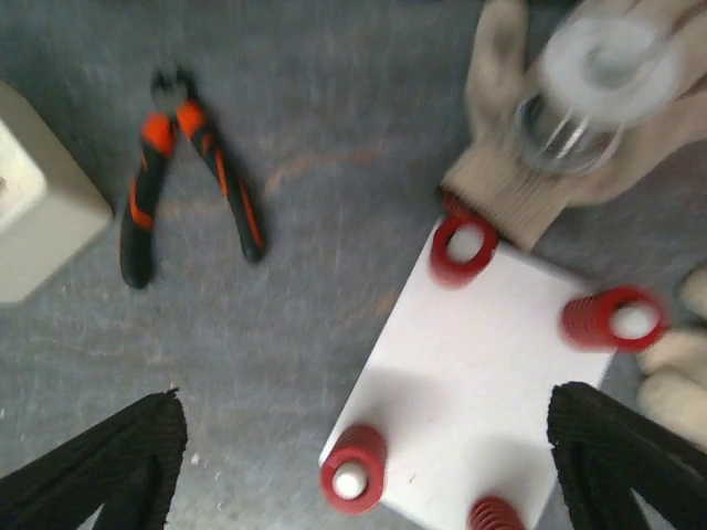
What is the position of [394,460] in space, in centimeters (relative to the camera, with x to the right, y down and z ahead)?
(2.6, 11.4, 24.5)

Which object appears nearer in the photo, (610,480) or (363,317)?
(610,480)

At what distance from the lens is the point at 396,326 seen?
0.255 metres

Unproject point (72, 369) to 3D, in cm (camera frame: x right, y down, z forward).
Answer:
(-18.7, 7.1, 28.5)

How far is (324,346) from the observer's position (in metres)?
0.269

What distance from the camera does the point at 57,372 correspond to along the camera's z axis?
0.286m

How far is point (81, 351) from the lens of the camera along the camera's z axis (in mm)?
287

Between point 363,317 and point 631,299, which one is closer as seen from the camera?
point 631,299

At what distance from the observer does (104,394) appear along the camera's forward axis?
28.0 centimetres

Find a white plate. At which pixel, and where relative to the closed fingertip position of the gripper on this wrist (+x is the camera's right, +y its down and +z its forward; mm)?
(497, 375), offset (83, 31, 147)

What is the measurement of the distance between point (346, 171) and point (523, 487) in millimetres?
216

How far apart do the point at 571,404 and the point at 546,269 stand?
0.607 feet

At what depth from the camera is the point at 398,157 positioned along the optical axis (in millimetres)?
282

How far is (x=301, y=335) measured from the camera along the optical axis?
27.2 centimetres

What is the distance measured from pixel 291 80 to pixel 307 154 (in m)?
0.057

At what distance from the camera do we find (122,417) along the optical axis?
7.7 cm

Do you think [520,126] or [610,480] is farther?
[520,126]

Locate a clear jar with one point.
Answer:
(574, 99)

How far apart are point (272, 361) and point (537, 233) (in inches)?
7.07
